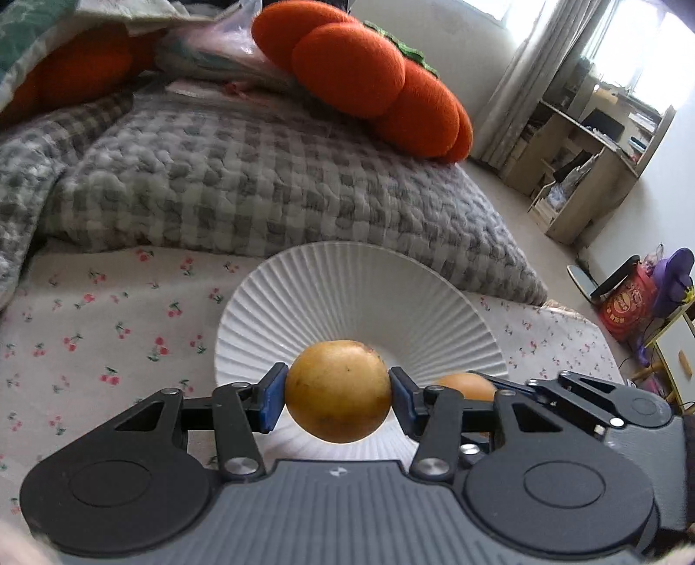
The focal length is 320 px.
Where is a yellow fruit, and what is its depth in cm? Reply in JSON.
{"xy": [336, 385], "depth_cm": 12.6}
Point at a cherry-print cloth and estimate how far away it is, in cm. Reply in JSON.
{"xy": [97, 332], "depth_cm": 18.6}
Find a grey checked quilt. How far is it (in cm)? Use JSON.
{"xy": [256, 181], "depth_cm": 25.5}
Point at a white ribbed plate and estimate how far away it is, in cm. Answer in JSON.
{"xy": [324, 291], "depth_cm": 24.6}
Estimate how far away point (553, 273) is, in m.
1.36
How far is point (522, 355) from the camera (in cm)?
32.0
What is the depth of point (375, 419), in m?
0.13
